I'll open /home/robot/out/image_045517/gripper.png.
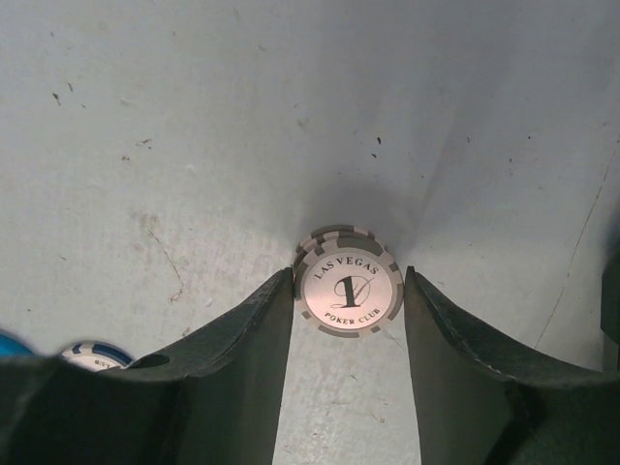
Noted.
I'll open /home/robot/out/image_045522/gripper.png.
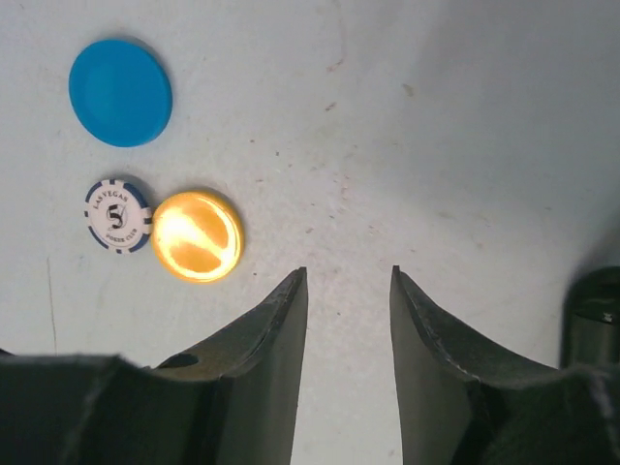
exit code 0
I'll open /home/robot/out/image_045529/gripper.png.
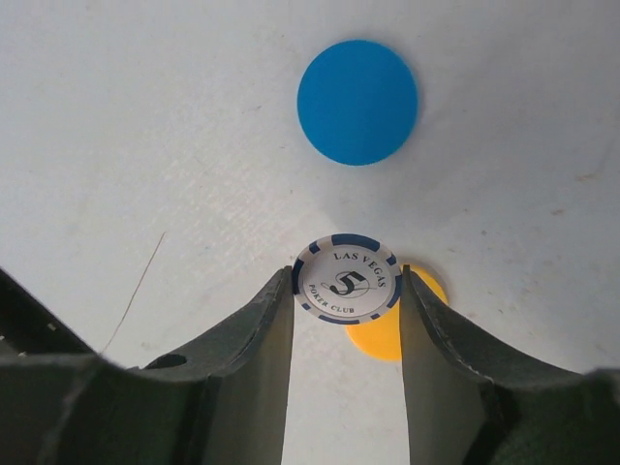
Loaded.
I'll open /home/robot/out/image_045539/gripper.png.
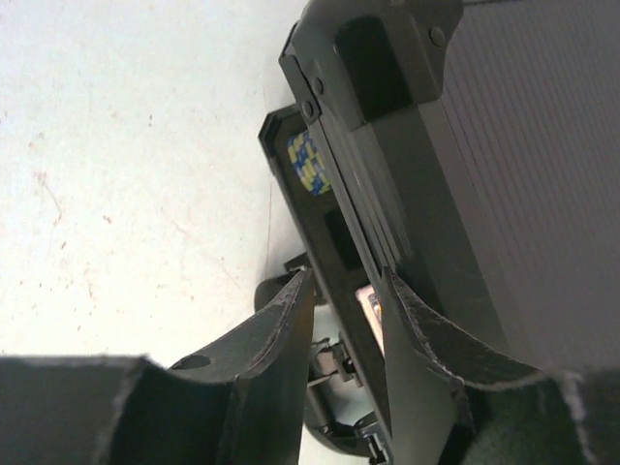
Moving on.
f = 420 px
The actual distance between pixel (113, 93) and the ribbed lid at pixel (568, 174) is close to 30.5 cm.
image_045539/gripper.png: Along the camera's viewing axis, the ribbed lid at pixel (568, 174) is 18.6 cm out.
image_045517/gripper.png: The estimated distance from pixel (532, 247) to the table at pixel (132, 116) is 15.3 cm.
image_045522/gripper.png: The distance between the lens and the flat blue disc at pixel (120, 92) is 21.2 cm.
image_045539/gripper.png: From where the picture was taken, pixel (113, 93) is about 31.8 cm away.
